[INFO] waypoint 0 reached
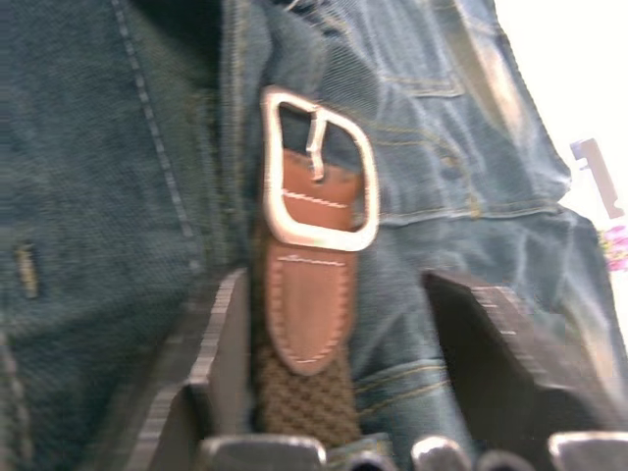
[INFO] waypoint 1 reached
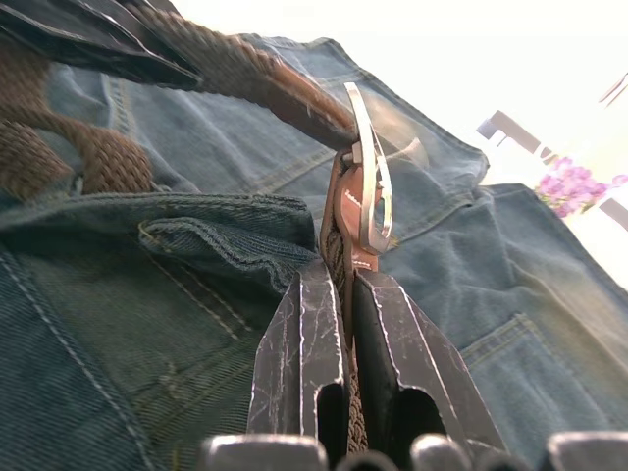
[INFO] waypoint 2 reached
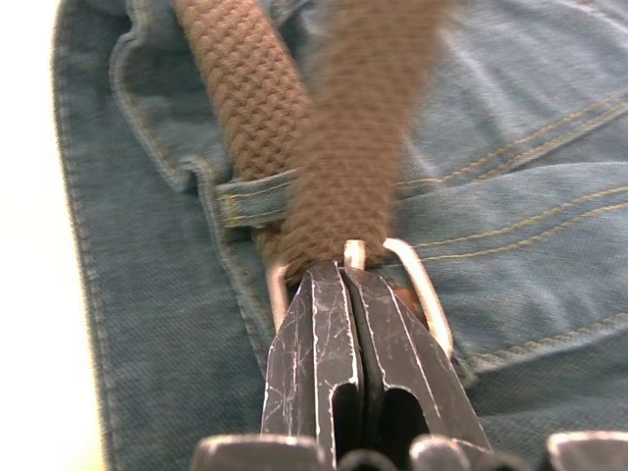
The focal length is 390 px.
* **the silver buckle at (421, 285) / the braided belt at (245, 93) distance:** 3.0 inches
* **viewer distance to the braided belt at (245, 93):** 4.5 inches
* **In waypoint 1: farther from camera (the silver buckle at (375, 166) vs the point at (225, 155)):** the point at (225, 155)
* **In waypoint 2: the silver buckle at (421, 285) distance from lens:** 4.3 inches
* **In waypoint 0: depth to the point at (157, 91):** 3.8 inches
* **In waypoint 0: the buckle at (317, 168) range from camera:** 4.3 inches
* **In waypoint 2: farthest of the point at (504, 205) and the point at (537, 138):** the point at (537, 138)
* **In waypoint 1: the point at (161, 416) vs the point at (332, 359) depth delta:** 2.1 inches
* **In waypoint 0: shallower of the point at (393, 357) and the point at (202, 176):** the point at (202, 176)
